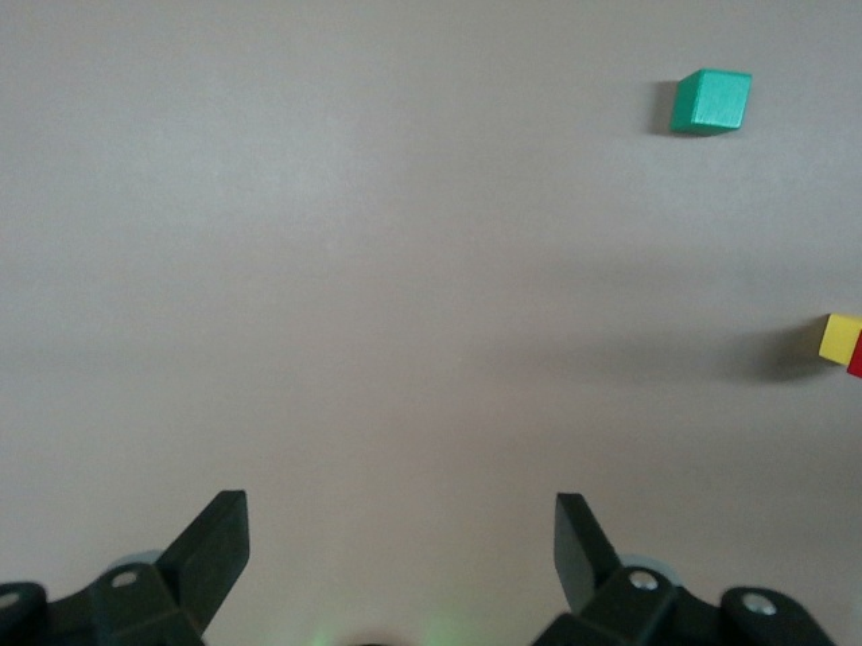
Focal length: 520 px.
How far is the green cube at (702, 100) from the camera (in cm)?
46.7
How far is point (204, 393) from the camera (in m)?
0.612
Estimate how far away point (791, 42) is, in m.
0.521
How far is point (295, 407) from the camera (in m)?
0.614
